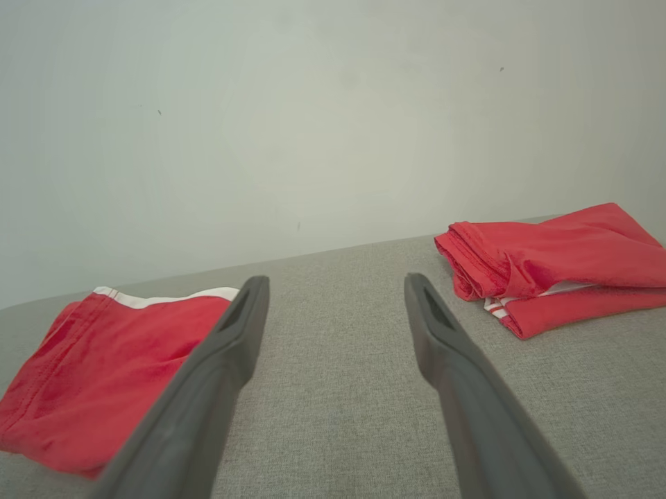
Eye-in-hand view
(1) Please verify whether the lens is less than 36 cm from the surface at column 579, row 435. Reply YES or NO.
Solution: YES
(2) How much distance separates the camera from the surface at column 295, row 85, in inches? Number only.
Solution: 22.9
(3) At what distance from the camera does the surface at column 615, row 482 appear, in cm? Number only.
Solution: 15.3
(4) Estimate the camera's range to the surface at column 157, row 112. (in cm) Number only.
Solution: 61.4
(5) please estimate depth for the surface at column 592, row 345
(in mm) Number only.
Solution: 236
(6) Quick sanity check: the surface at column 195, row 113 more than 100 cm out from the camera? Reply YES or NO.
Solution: NO
